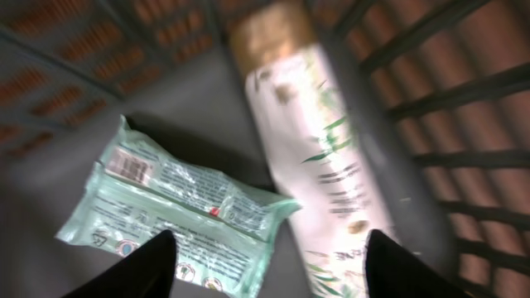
<question>With the origin at the teal wipes packet seen at <151, 194> and x increasing to the right in the image, is the pantene tube's x coordinate negative or positive?</question>
<answer>Positive</answer>
<question>Which image half, left or right, should the arm drop a lid in so it is on the other side from the teal wipes packet seen at <151, 194>?</question>
<answer>Right</answer>
